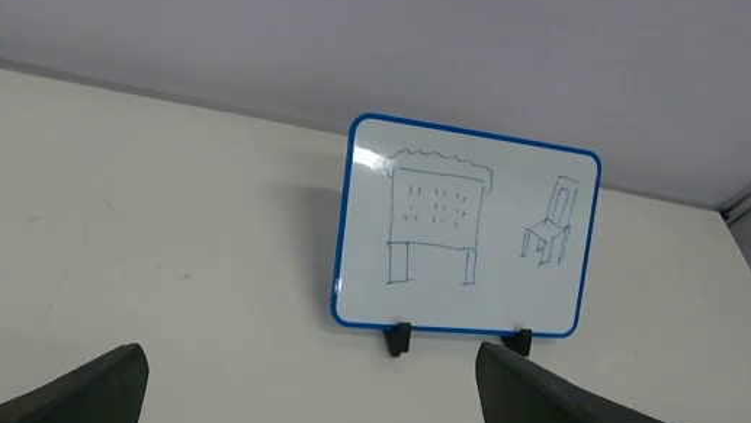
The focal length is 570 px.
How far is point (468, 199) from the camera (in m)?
0.591
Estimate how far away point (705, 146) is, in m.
0.851
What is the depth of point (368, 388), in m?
0.568
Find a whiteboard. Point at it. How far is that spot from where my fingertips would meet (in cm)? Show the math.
Where the fingertips would meet: at (309, 355), depth: about 14.9 cm
Whiteboard: at (465, 228), depth: about 59.4 cm
Ahead = object depth - fingertip depth = 59.4 - 14.9 = 44.5 cm
Right of the fingertips: about 15.7 cm
Down from the fingertips: about -8.0 cm
Distance = sqrt(ahead^2 + right^2 + down^2) = sqrt(44.5^2 + 15.7^2 + (-8.0)^2) = 47.9 cm
